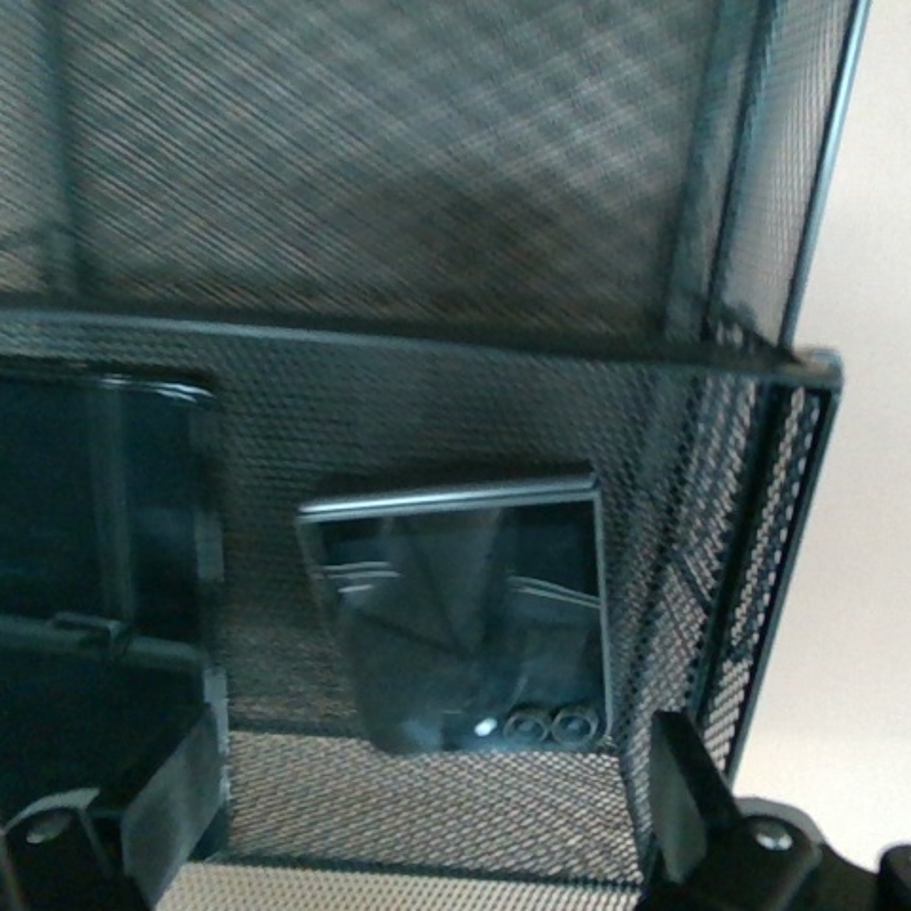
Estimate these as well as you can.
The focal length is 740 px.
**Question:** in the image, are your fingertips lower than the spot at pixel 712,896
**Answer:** no

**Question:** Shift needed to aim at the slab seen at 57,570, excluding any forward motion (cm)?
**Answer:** 12.2 to the left / 1.8 up

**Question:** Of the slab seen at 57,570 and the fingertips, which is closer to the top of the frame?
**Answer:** the slab seen at 57,570

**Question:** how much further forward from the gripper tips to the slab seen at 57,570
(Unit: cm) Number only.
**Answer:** 6.6

